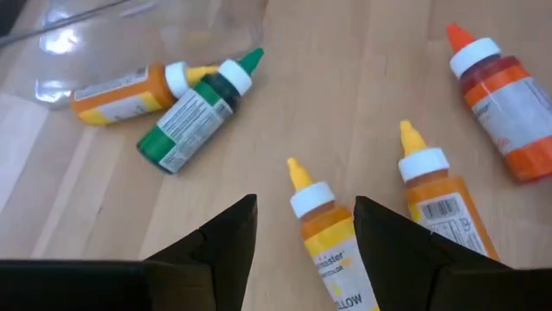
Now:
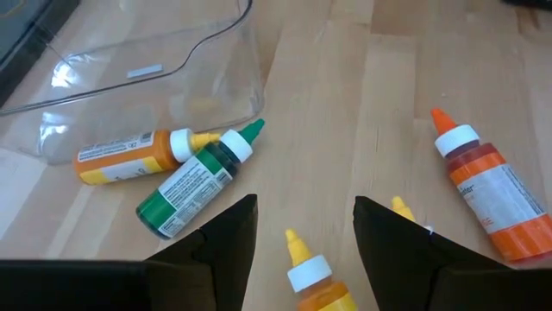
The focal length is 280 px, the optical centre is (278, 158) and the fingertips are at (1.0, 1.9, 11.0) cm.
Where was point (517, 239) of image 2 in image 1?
[534, 157]
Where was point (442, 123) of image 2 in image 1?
[458, 40]
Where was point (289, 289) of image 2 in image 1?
[292, 216]
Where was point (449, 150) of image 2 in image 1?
[465, 68]
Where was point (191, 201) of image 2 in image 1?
[191, 134]
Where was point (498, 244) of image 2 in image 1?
[512, 165]
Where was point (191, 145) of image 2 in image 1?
[187, 78]
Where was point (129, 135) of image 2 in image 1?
[125, 72]
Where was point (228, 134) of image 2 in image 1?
[226, 64]
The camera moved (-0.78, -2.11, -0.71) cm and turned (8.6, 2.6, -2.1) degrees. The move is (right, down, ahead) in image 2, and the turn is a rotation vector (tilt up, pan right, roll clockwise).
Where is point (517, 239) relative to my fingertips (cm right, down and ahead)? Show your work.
Match in image 1: (534, 157)
Lens distortion: small
With the camera's turn undone = (534, 157) rotated by (-8.6, -2.6, 2.1) degrees = (514, 207)
Shift in y = 207 - 239 = -32 px
Pixels from centre = 207 - 158 = 49 px
Depth = (focal length * move down - pixels from centre * move ahead) / shift = (280 * (-2.11) - 49 * (-0.71)) / (-32) = (-590.8 - (-34.79)) / (-32) = -556.01 / (-32) = 17.4 cm
Right of the camera: about 15.1 cm
Down from the camera: about 5.1 cm
From the fingertips = (right, down, depth) - fingertips = (15.1, 5.1, 17.4) - (1.0, 1.9, 11.0) = (14.1, 3.2, 6.4) cm
Would closing now pinch that exact spot? no
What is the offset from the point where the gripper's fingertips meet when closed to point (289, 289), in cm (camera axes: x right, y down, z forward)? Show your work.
Match in image 1: (292, 216)
Lens distortion: small
With the camera's turn undone = (292, 216) rotated by (-8.6, -2.6, 2.1) degrees = (277, 262)
Shift in y = 262 - 289 = -27 px
Pixels from centre = 262 - 158 = 104 px
Depth = (focal length * move down - pixels from centre * move ahead) / shift = (280 * (-2.11) - 104 * (-0.71)) / (-27) = (-590.8 - (-73.84)) / (-27) = -516.96 / (-27) = 19.1 cm
Right of the camera = (x - centre x) * depth / focal length = (289 - 278) * 19.1 / 280 = 0.8 cm
Down from the camera = (y - centre y) * depth / focal length = (289 - 158) * 19.1 / 280 = 8.9 cm
From the fingertips = (right, down, depth) - fingertips = (0.8, 8.9, 19.1) - (1.0, 1.9, 11.0) = (-0.2, 7.0, 8.1) cm
Would closing now pinch that exact spot? no
